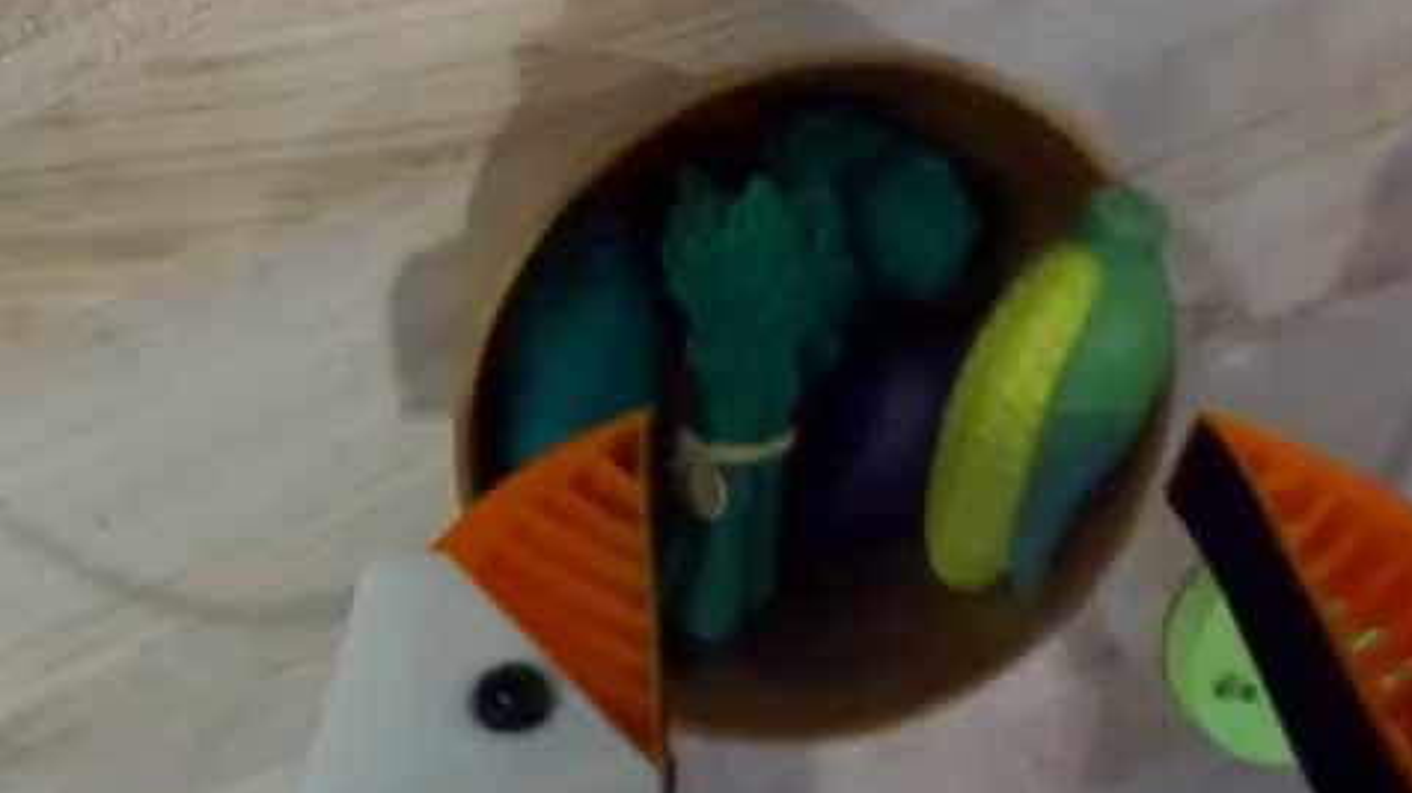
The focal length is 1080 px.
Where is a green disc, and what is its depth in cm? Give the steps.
Location: (1214, 678)
Opposite edges: (1178, 599), (1251, 762)
Size in pixels = √((1251 − 1178)² + (762 − 599)²) = 179 px
Actual size ≈ 5.4 cm
Distance = focal length × actual size / size in pixels = 1080 × 5.4 / 179 = 32.6 cm
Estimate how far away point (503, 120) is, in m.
0.279
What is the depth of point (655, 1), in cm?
27.7
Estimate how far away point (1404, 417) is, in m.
0.335
